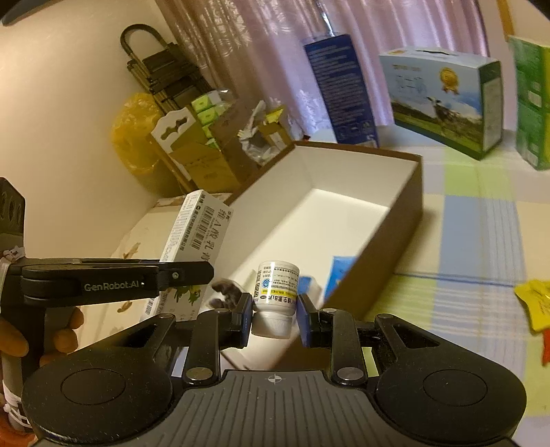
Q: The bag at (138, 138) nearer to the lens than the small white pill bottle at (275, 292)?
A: no
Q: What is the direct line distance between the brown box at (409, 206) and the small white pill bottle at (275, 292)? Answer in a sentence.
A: Going straight from the brown box at (409, 206) to the small white pill bottle at (275, 292) covers 254 millimeters.
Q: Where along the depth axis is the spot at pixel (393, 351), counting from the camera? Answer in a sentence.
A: Judging by eye, the spot at pixel (393, 351) is 65 millimeters from the camera.
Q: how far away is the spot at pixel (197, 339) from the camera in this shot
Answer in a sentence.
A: Judging by eye, the spot at pixel (197, 339) is 75 millimeters from the camera.
